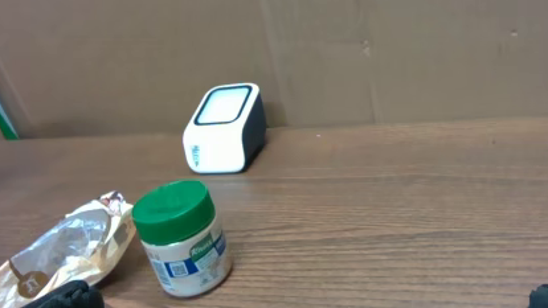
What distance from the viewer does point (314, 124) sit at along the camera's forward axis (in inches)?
26.88

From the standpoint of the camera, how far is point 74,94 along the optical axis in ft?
2.945

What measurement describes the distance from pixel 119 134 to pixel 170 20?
287mm

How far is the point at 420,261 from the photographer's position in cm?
35.5

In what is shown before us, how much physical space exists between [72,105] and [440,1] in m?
0.738

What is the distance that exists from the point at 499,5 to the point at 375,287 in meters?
0.381

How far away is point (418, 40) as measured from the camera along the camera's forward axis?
55.5 cm

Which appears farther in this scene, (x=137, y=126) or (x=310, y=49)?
(x=137, y=126)

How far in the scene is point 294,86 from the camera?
0.668 metres

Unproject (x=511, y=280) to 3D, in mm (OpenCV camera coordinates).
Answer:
(181, 97, 310)

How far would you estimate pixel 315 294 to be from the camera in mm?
353

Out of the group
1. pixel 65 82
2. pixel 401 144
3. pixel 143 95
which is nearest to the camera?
pixel 401 144

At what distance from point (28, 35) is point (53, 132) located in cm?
21.7

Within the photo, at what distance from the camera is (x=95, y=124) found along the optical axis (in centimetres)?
91.6

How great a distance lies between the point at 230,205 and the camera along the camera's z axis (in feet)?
1.697

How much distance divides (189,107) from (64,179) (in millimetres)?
228

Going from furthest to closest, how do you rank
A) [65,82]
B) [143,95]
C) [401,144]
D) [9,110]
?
[9,110]
[65,82]
[143,95]
[401,144]

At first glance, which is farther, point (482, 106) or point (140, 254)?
point (482, 106)

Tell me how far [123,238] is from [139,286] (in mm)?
50

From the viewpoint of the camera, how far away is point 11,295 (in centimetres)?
37.3

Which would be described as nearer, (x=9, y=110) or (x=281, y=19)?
(x=281, y=19)

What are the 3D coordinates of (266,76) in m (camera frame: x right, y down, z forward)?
(-0.010, -0.123, 0.680)

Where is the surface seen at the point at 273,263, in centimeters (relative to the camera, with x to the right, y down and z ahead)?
(0.1, 10.2, 40.2)
